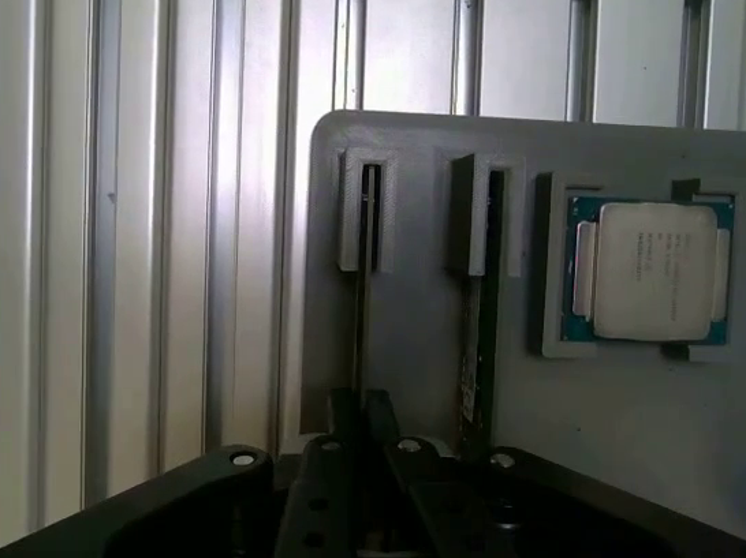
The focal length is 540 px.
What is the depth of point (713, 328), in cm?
16.7
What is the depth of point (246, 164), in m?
0.179
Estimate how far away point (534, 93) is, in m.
0.181
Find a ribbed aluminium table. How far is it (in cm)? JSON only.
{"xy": [86, 250], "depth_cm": 17.8}
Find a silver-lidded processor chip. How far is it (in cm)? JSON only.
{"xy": [646, 269], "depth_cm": 16.3}
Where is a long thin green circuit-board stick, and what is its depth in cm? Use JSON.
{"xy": [364, 276], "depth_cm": 15.5}
